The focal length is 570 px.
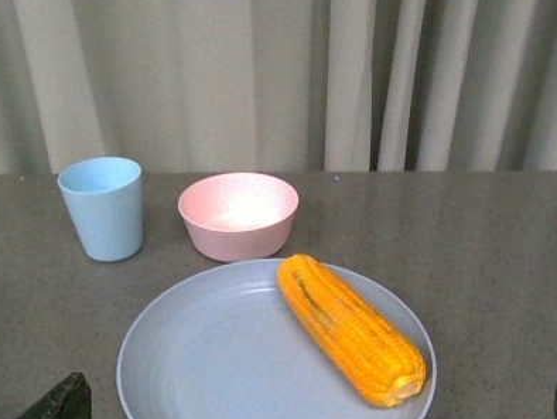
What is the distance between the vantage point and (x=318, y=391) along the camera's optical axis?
39.4cm

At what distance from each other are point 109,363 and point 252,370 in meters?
0.113

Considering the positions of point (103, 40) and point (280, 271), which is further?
point (103, 40)

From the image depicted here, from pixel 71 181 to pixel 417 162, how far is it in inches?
16.89

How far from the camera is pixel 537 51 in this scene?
0.687 m

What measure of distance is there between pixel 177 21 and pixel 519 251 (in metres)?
0.440

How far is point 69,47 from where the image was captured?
643mm

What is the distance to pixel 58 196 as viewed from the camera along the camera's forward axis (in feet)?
2.237

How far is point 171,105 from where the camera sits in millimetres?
717

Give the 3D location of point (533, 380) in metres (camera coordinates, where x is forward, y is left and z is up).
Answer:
(0.411, -0.191, -0.128)

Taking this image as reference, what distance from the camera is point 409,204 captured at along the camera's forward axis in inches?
25.99

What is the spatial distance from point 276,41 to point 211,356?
0.385 metres

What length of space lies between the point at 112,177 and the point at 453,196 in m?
0.394

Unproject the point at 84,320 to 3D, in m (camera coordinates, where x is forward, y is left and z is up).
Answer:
(0.473, 0.166, -0.095)

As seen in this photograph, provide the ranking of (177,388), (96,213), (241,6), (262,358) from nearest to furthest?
(177,388)
(262,358)
(96,213)
(241,6)

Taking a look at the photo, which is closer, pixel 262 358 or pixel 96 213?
pixel 262 358

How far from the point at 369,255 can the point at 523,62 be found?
1.044 feet

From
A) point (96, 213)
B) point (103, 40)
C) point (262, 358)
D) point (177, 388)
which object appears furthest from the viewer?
point (103, 40)

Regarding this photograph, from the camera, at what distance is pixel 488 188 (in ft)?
2.296

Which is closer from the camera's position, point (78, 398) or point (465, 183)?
point (78, 398)

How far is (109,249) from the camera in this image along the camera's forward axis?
544 mm

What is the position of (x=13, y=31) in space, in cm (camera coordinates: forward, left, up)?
(66.7, 30.8, 20.5)

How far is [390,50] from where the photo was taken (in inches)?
26.31
